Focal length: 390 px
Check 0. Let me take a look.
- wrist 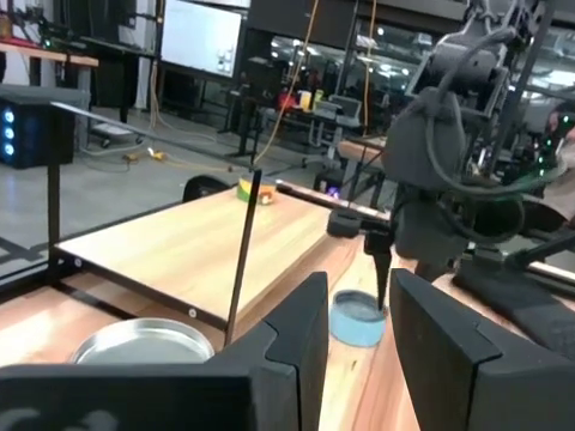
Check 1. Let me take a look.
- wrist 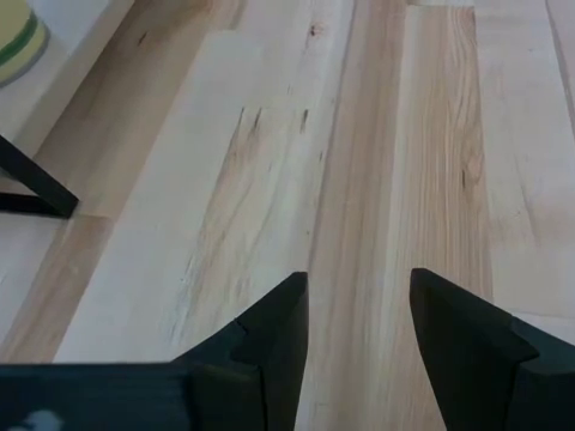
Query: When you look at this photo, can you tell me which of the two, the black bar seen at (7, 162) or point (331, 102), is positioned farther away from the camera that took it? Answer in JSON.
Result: {"value": "point (331, 102)"}
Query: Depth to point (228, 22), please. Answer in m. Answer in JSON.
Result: {"value_m": 0.27}
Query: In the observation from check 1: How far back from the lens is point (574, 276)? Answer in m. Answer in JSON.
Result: {"value_m": 0.15}
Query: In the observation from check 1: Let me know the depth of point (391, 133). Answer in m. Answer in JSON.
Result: {"value_m": 0.20}
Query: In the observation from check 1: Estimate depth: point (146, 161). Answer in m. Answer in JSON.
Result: {"value_m": 0.22}
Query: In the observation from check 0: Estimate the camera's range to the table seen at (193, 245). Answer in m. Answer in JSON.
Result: {"value_m": 0.46}
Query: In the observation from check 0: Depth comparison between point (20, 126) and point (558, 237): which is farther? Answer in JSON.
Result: {"value": "point (20, 126)"}
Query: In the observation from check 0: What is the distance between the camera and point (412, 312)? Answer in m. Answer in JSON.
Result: {"value_m": 0.08}
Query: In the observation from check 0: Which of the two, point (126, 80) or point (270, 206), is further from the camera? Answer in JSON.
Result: {"value": "point (126, 80)"}
